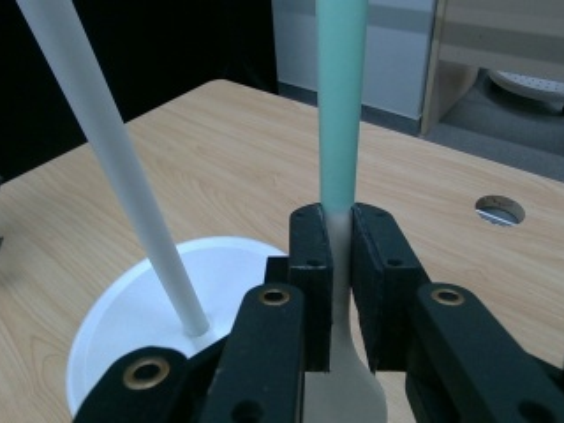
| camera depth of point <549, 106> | 170 centimetres |
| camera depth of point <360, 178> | 47 centimetres |
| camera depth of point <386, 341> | 8 centimetres |
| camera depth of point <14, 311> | 37 centimetres |
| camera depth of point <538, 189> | 42 centimetres |
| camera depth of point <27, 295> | 39 centimetres |
